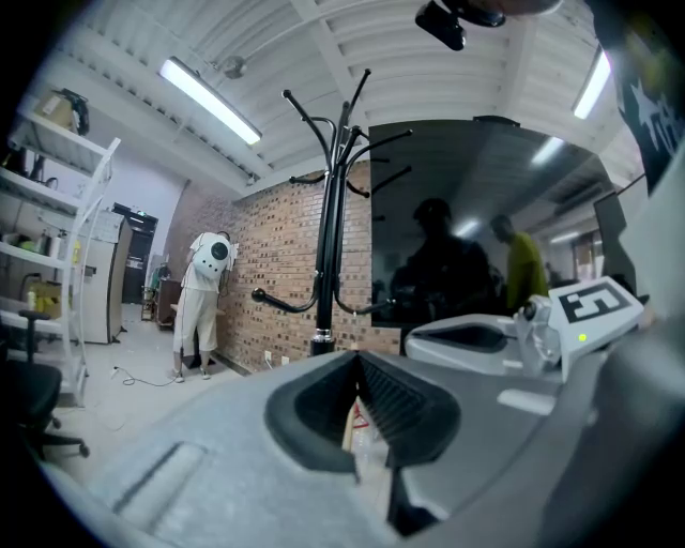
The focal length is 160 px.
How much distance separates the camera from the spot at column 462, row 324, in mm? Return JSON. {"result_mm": 140}
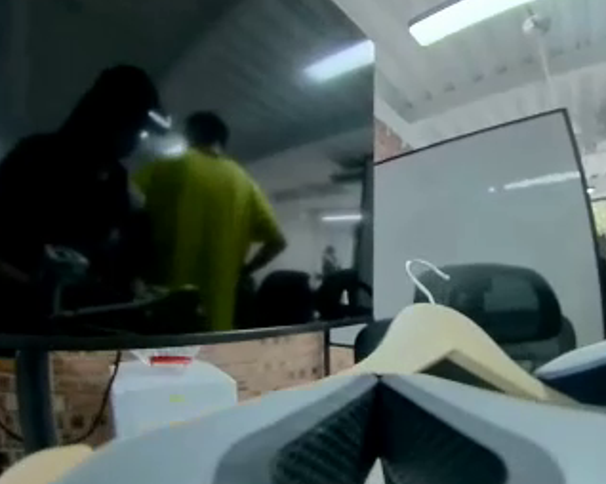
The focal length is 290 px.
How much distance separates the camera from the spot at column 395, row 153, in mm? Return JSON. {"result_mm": 2094}
